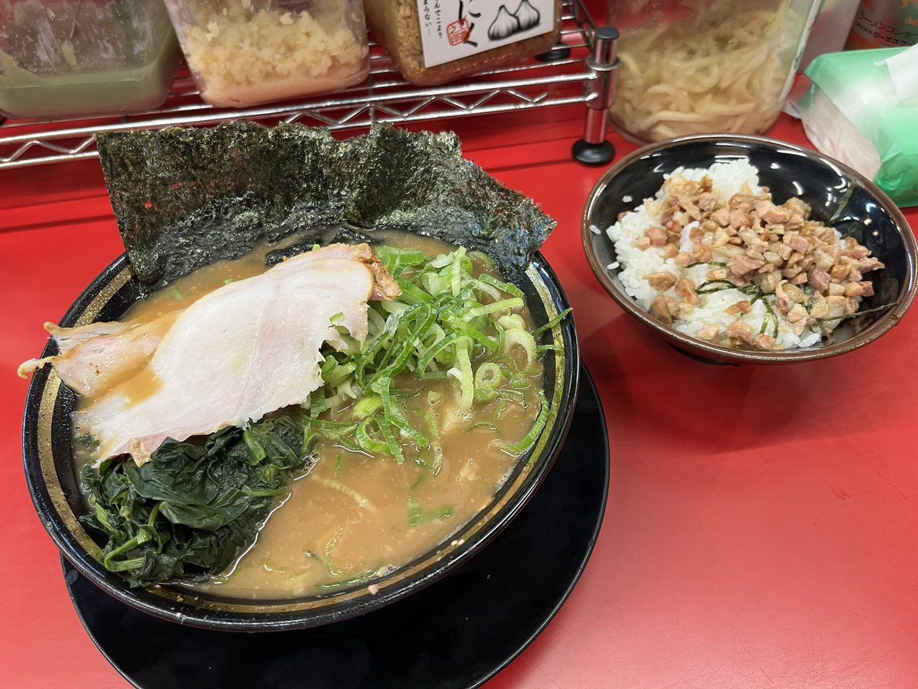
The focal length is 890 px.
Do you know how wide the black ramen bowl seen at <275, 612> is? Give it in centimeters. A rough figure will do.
19 cm
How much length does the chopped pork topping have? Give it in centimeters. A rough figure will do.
11 cm
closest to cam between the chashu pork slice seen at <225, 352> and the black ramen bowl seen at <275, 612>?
the black ramen bowl
